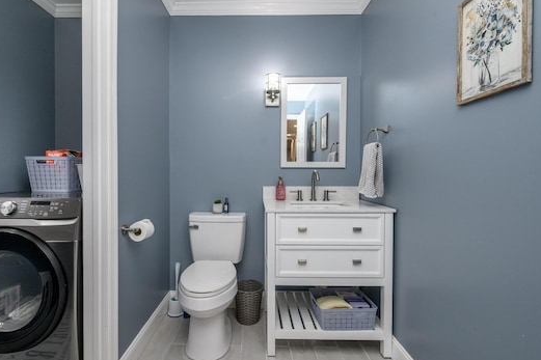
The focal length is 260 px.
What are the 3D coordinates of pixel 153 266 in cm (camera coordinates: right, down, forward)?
(-82, 60, 174)

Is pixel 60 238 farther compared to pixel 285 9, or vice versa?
pixel 285 9

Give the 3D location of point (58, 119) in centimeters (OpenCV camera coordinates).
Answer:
(-171, -49, 199)

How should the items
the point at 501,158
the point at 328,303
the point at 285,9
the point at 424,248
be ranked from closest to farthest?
the point at 501,158 < the point at 424,248 < the point at 328,303 < the point at 285,9

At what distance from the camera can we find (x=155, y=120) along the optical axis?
5.83 ft

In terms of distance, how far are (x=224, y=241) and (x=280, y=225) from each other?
585 millimetres

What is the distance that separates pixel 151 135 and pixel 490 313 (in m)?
1.90

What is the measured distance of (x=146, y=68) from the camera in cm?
163

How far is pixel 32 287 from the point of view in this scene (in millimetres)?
1152

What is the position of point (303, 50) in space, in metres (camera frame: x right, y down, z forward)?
(0.26, -1.06, 2.15)

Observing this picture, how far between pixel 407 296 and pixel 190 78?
2131mm

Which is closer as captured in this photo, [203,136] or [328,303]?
[328,303]

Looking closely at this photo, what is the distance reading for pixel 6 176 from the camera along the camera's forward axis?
5.13 ft

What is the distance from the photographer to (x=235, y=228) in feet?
6.39

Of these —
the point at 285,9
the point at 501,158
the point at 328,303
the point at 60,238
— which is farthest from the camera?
the point at 285,9

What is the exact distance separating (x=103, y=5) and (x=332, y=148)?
1721mm

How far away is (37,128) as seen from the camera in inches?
71.6

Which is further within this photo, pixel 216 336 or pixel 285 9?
pixel 285 9

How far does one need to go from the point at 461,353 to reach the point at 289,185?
1.40m

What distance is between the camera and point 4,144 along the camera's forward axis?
1563 mm

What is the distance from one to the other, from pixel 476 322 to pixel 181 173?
1953 millimetres

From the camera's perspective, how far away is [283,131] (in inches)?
84.4

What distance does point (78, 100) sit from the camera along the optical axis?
2016 mm
